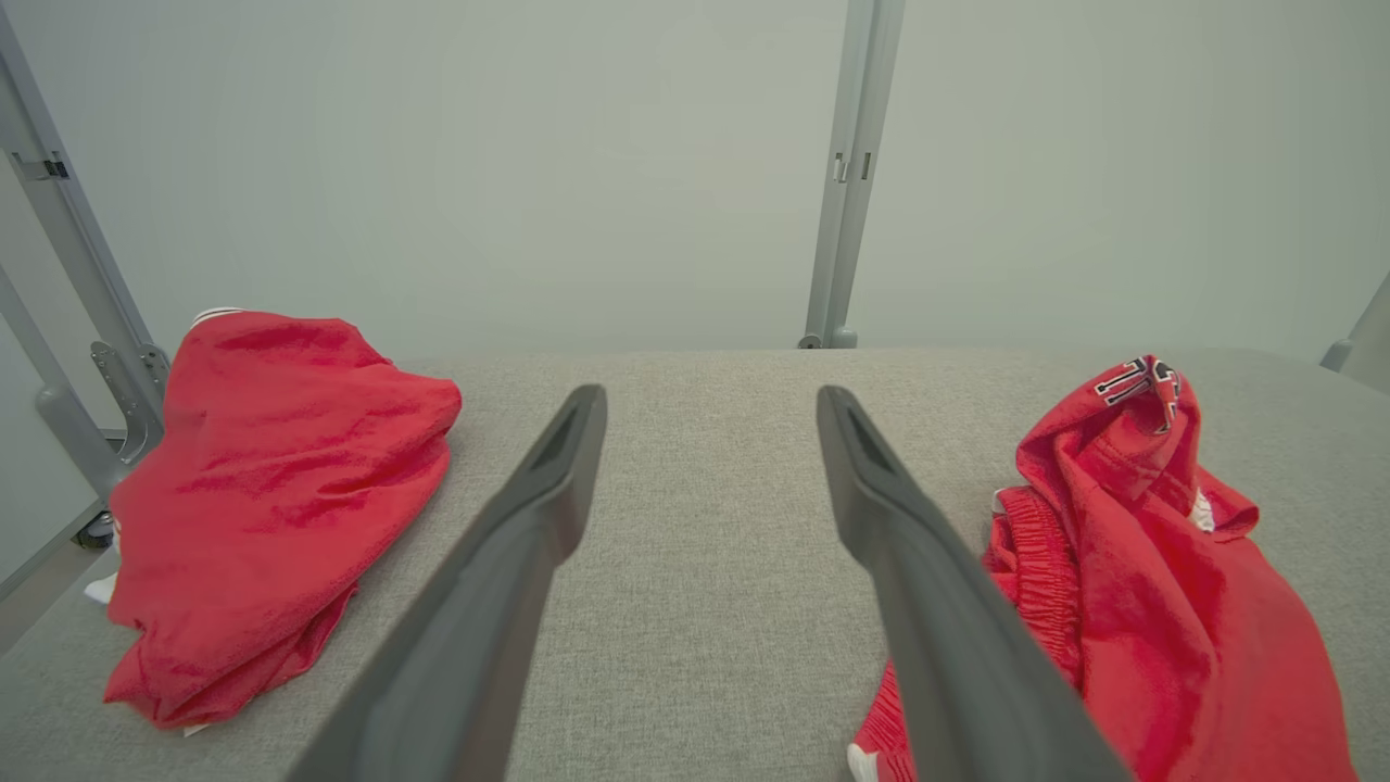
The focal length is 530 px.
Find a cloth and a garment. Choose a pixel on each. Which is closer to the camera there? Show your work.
Cloth: at (287, 479), depth ≈ 27.7 cm
Garment: at (1165, 617), depth ≈ 19.7 cm
Compare the depths: 19.7 < 27.7
Closer to the camera: garment
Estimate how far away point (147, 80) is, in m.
0.586
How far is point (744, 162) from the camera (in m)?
0.684
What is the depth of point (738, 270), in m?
0.755
